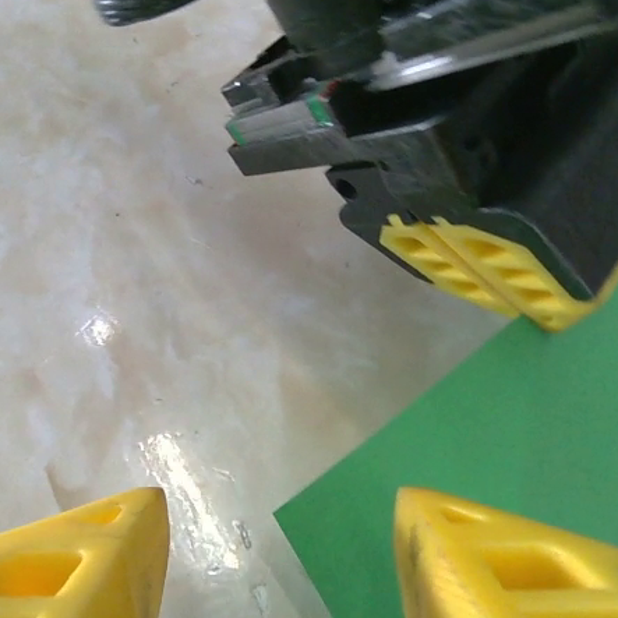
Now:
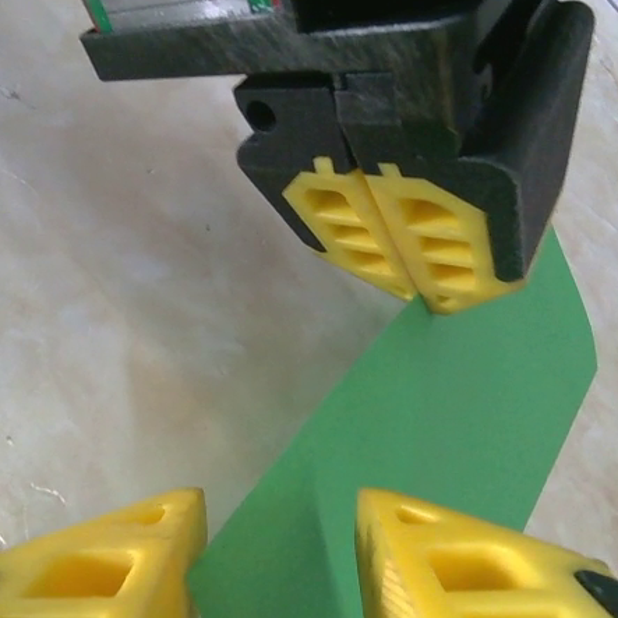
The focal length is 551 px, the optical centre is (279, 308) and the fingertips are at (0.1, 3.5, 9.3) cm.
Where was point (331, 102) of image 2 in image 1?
[381, 179]
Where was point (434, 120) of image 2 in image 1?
[447, 187]
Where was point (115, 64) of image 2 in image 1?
[248, 165]
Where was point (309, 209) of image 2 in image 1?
[404, 252]
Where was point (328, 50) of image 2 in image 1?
[367, 148]
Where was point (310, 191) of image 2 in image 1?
[396, 239]
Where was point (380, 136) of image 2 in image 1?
[419, 199]
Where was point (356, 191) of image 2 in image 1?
[427, 237]
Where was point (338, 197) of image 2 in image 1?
[417, 242]
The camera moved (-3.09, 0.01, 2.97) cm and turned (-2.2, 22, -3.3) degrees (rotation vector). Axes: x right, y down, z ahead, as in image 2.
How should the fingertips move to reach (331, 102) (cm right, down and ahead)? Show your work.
Same point in image 1: (381, 179)
Lens distortion: small
Corrected for the turn = (381, 179) rotated by (2.2, -22, 3.3) degrees = (175, 156)
Shift in x = 175 - 331 = -156 px
Pixels from centre = 175 - 279 = -104 px
Depth = (focal length * move right - pixels from centre * move ahead) / shift = (551 * (-3.09) - (-104) * 2.97) / (-156) = (-1702.59 - (-308.88)) / (-156) = -1393.71 / (-156) = 8.9 cm
Right of the camera = (x - centre x) * depth / focal length = (331 - 279) * 8.9 / 551 = 0.8 cm
Down from the camera = (y - centre y) * depth / focal length = (102 - 308) * 8.9 / 551 = -3.3 cm
Offset = (right, down, depth) - fingertips = (0.8, -3.3, 8.9) - (0.1, 3.5, 9.3) = (0.7, -6.8, -0.4) cm
If I closed now, would that point be between the fingertips? no
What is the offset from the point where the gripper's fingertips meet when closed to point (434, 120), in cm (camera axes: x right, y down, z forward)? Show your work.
Same point in image 1: (447, 187)
Lens distortion: small
Corrected for the turn = (447, 187) rotated by (2.2, -22, 3.3) degrees = (238, 174)
Shift in x = 238 - 434 = -196 px
Pixels from centre = 238 - 279 = -41 px
Depth = (focal length * move right - pixels from centre * move ahead) / shift = (551 * (-3.09) - (-41) * 2.97) / (-196) = (-1702.59 - (-121.77)) / (-196) = -1580.82 / (-196) = 8.1 cm
Right of the camera = (x - centre x) * depth / focal length = (434 - 279) * 8.1 / 551 = 2.3 cm
Down from the camera = (y - centre y) * depth / focal length = (120 - 308) * 8.1 / 551 = -2.8 cm
Offset = (right, down, depth) - fingertips = (2.3, -2.8, 8.1) - (0.1, 3.5, 9.3) = (2.2, -6.3, -1.2) cm
If I closed now, would that point be between the fingertips? no
